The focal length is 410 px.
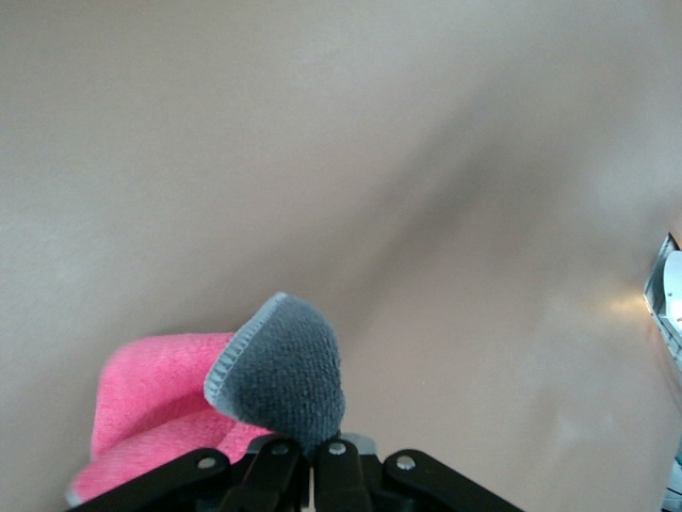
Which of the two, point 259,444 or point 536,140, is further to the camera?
point 536,140

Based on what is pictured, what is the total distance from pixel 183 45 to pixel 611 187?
726mm

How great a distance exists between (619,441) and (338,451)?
0.74 m

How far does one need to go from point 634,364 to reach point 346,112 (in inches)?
25.90

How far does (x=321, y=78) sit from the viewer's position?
0.44m

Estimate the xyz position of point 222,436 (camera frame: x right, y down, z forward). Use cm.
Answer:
(-8.6, 12.4, 29.0)

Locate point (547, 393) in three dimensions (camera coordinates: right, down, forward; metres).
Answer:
(0.285, 0.186, 0.577)

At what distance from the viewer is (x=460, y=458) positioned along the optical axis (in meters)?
0.48

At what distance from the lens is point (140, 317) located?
1.078ft

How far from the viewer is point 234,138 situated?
38.6 cm

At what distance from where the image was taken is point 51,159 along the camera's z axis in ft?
1.02

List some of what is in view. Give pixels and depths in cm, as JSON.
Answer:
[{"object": "towel", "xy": [256, 389], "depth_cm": 12.7}]

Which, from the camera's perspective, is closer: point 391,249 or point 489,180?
point 391,249

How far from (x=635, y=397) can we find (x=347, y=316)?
59.1cm

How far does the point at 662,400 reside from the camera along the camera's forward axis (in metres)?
0.74

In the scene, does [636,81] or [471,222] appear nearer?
[471,222]

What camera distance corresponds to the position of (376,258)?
45.3 centimetres

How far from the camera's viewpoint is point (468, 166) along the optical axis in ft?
1.79
